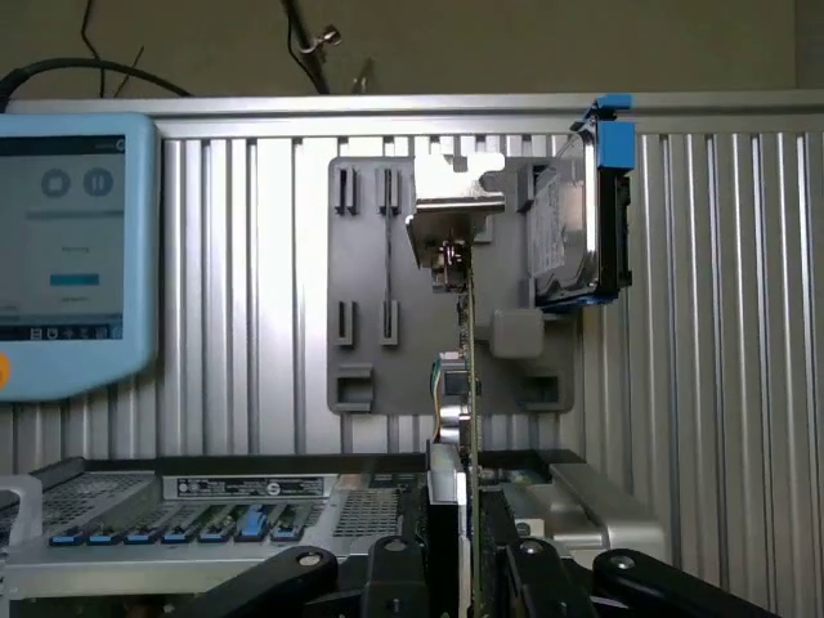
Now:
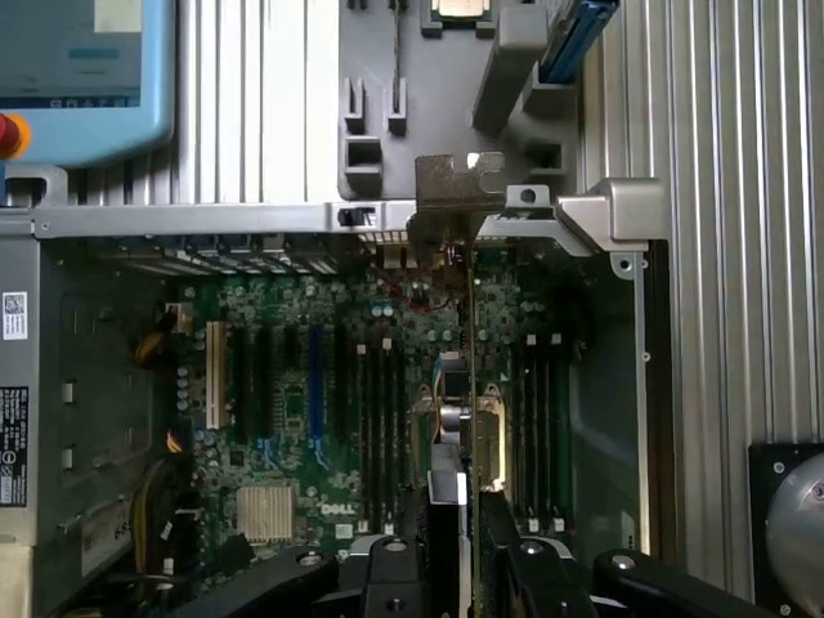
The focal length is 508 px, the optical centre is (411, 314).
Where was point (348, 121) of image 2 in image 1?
[337, 348]
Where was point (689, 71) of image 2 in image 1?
[690, 276]
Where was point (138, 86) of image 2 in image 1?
[120, 314]
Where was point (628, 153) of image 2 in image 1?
[628, 364]
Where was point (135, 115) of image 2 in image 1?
[117, 347]
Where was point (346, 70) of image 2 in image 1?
[336, 282]
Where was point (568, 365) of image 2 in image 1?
hidden
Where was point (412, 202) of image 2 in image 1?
hidden
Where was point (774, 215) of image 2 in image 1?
[777, 427]
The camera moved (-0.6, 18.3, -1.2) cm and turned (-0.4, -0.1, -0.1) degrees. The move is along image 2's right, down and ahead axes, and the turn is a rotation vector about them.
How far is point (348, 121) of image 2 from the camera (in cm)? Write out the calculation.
Same point in image 1: (337, 348)
Lens distortion: small
With the camera's turn undone = (337, 348) rotated by (0.4, 0.1, 0.1) degrees = (338, 344)
Shift in y = 344 - 121 = 223 px
Pixels from centre = 344 - 314 = 30 px
Depth = (focal length × move down - pixels from centre × move ahead) / shift = (508 × 18.3 - 30 × (-1.2)) / 223 = (9296.4 - (-36)) / 223 = 9332.4 / 223 = 41.8 cm
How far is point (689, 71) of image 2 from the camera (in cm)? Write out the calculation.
Same point in image 1: (690, 276)
Lens distortion: small
With the camera's turn undone = (690, 276) rotated by (0.4, 0.1, 0.1) degrees = (691, 273)
Shift in y = 273 - 71 = 202 px
Pixels from centre = 273 - 314 = -41 px
Depth = (focal length × move down - pixels from centre × move ahead) / shift = (508 × 18.3 - (-41) × (-1.2)) / 202 = (9296.4 - 49.2) / 202 = 9247.2 / 202 = 45.8 cm
